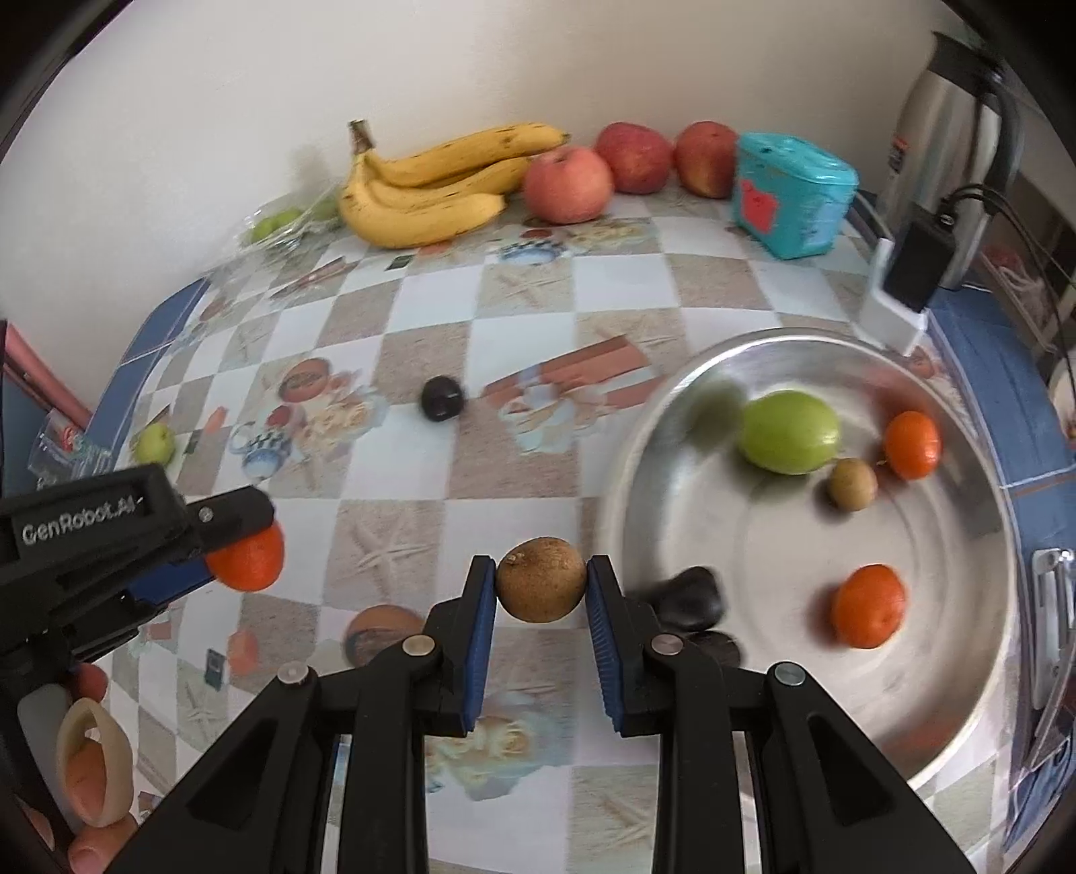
In the real world, how wide is the dark fruit at (442, 398)? Report lengths in cm.
Answer: 2.6
which of the green fruit at (790, 431) and the dark fruit at (442, 398) does the camera see from farther away
Answer: dark fruit
How far does the camera sit from the small brown fruit at (542, 579)? Report lengths in cm.
Answer: 10.4
Range to the metal plate? Report lengths in cm.
Answer: 16.0
How far does the camera sit from the teal box? Report lengths in cm.
Answer: 19.8
